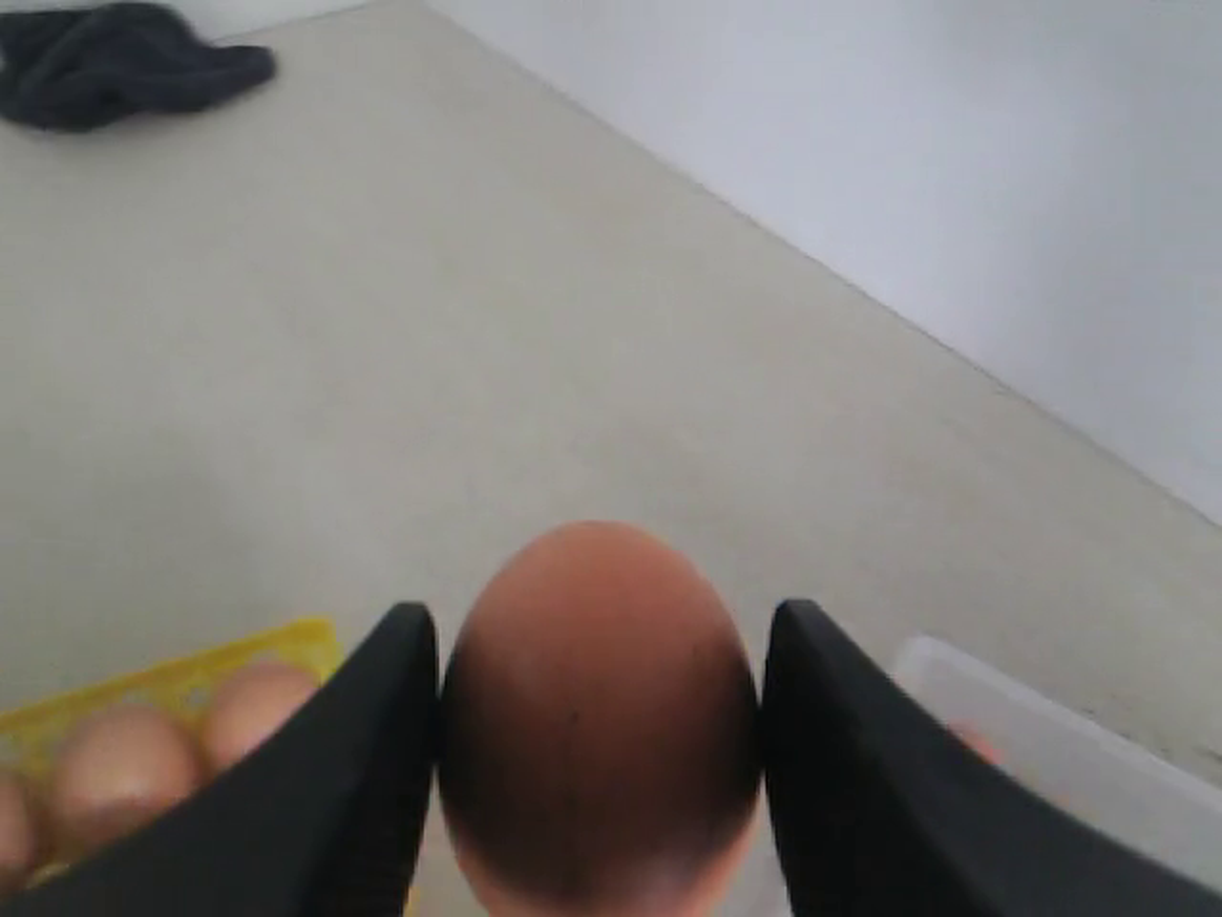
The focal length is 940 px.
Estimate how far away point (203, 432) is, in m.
0.488
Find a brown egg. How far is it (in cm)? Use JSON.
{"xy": [600, 755], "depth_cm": 9.8}
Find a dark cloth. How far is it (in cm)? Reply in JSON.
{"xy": [83, 67], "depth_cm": 68.0}
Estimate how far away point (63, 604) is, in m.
0.411
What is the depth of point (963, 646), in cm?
41.7
